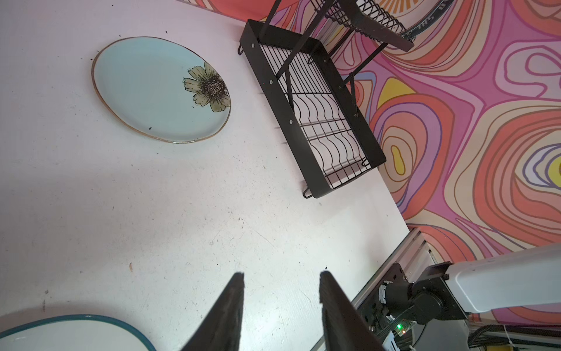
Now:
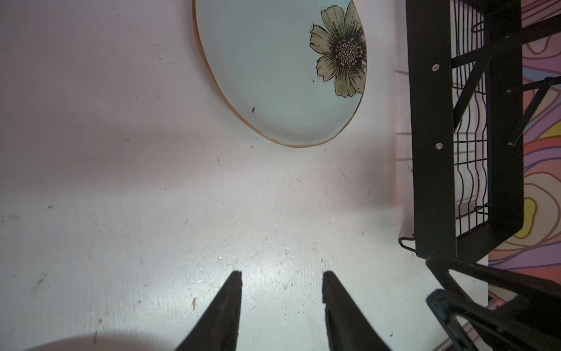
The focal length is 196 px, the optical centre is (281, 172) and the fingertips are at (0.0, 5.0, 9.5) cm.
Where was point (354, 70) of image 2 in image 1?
[221, 96]
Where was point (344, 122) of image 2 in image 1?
[222, 123]
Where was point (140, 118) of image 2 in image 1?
[65, 149]
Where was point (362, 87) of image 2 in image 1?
[229, 103]
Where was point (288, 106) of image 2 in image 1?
[178, 123]
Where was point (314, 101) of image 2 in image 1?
[197, 117]
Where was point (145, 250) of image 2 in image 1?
[80, 233]
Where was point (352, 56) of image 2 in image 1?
[217, 89]
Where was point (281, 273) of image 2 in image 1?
[205, 233]
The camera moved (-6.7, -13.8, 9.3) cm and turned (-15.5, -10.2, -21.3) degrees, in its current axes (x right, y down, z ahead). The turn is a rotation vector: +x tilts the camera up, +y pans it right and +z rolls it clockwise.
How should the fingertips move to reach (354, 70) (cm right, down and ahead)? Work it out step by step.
In image 1: (221, 96)
Lens distortion: small
Without the rotation = (221, 96) rotated by (15.5, 10.2, 21.3) degrees = (296, 17)
Shift in x = 296 - 354 = -58 px
Pixels from centre = 296 - 281 = 15 px
Depth = (focal length * move right - pixels from centre * move ahead) / shift = (196 * (-6.7) - 15 * 9.3) / (-58) = (-1313.2 - 139.5) / (-58) = -1452.7 / (-58) = 25.0 cm
Right of the camera ~ 9.3 cm
Down from the camera ~ -12.2 cm
Offset = (right, down, depth) - fingertips = (9.3, -12.2, 25.0) - (0.0, 5.0, 9.5) = (9.3, -17.2, 15.5) cm
Between the fingers? no
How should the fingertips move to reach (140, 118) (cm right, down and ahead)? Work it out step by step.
In image 1: (65, 149)
Lens distortion: small
Without the rotation = (65, 149) rotated by (15.5, 10.2, 21.3) degrees = (141, 31)
Shift in y = 31 - 118 = -87 px
Pixels from centre = 31 - 172 = -141 px
Depth = (focal length * move down - pixels from centre * move ahead) / shift = (196 * (-13.8) - (-141) * 9.3) / (-87) = (-2704.8 - (-1311.3)) / (-87) = -1393.5 / (-87) = 16.0 cm
Right of the camera ~ -11.5 cm
Down from the camera ~ -4.1 cm
Offset = (right, down, depth) - fingertips = (-11.5, -4.1, 16.0) - (0.0, 5.0, 9.5) = (-11.5, -9.1, 6.5) cm
Between the fingers? no
